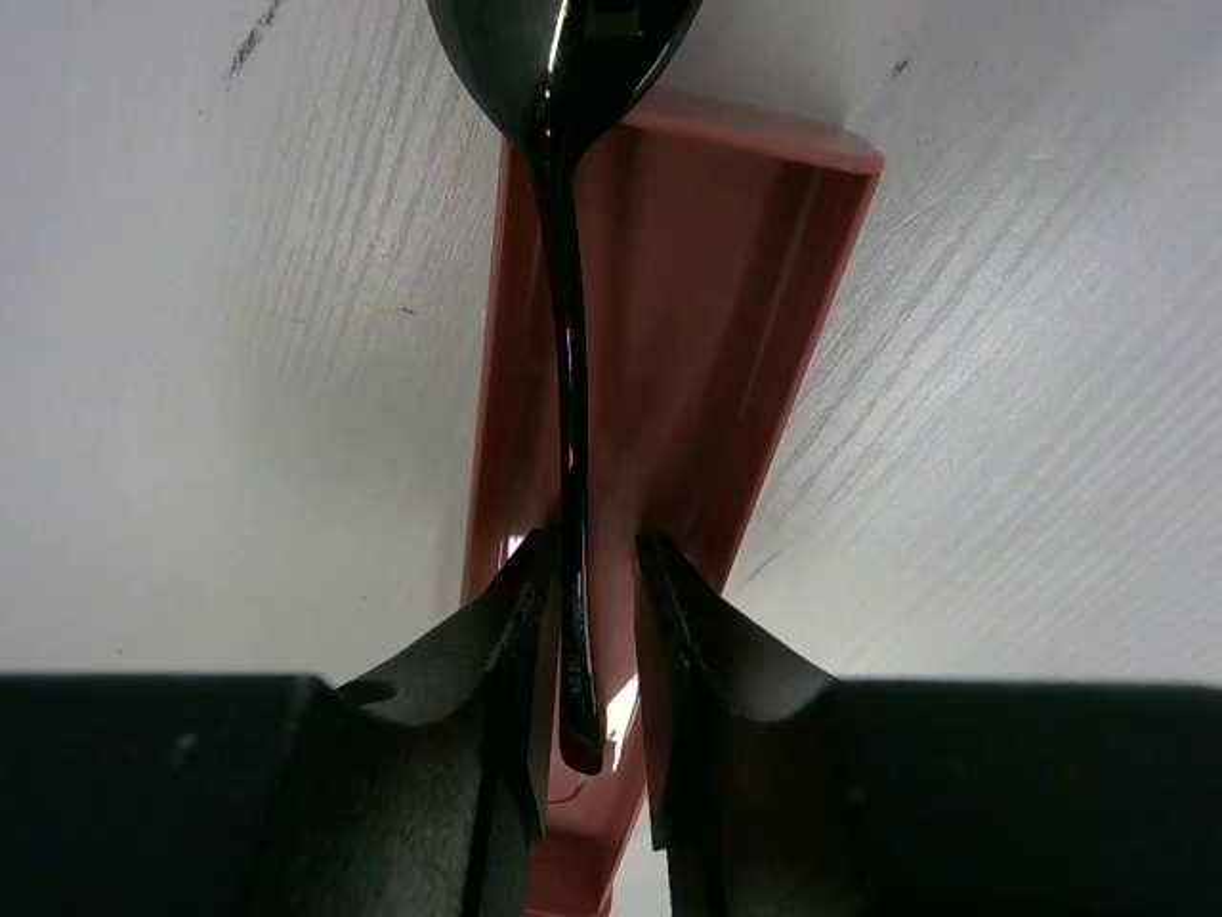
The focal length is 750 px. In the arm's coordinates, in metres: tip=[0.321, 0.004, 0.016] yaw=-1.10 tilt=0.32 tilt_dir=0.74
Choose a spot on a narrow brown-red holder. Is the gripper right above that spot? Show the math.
Narrow brown-red holder: at (718, 209)
Where the gripper would land: (598, 536)
Error right in the image ≈ 0.019 m
Error up in the image ≈ 0.066 m
Image right, in the arm's axes = (cos(yaw), sin(yaw)) = (cos(-1.10), sin(-1.10)) = (0.454, -0.891)
Image up, in the arm's axes = (-sin(yaw), cos(yaw)) = (0.891, 0.454)
Move = error right * image right + error up * image up = 0.019 * (0.454, -0.891) + 0.066 * (0.891, 0.454) = (0.067, 0.013) m
Goal = tip + move = (0.321, 0.004) + (0.067, 0.013) = (0.388, 0.017) m
Distance to move = sqrt(0.067^2 + 0.013^2) = 0.068 m
Lined up (within 0.02 m)? 0.068 >= 0.02, so no
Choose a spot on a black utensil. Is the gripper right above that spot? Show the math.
Black utensil: at (554, 67)
Where the gripper would land: (598, 536)
Error right in the image ≈ -0.004 m
Error up in the image ≈ 0.086 m
Image right, in the arm's axes = (cos(yaw), sin(yaw)) = (cos(-1.10), sin(-1.10)) = (0.454, -0.891)
Image up, in the arm's axes = (-sin(yaw), cos(yaw)) = (0.891, 0.454)
Move = error right * image right + error up * image up = -0.004 * (0.454, -0.891) + 0.086 * (0.891, 0.454) = (0.075, 0.043) m
Goal = tip + move = (0.321, 0.004) + (0.075, 0.043) = (0.396, 0.047) m
Distance to move = sqrt(0.075^2 + 0.043^2) = 0.086 m
Lined up (within 0.02 m)? 0.086 >= 0.02, so no
